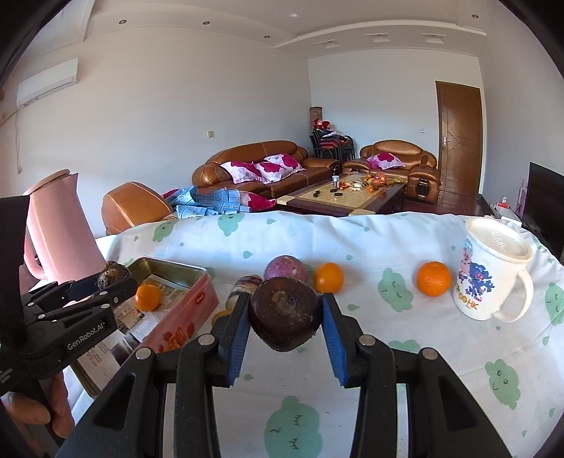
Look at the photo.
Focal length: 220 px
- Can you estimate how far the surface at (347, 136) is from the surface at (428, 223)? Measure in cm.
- 417.2 centimetres.
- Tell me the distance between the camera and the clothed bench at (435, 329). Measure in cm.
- 17.9 centimetres.
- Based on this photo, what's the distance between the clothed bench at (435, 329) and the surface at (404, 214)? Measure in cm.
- 18.1 centimetres.
